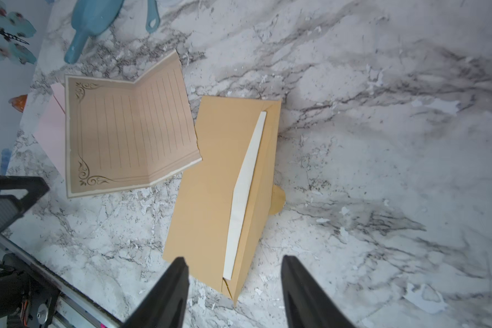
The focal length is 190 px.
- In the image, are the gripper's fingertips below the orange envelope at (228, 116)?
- Yes
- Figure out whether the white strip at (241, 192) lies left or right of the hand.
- Right
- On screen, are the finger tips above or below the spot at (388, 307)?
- Above
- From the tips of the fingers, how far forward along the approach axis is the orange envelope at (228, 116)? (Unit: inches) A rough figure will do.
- Approx. 7in
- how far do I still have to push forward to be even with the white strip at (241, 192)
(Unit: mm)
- Approx. 123mm
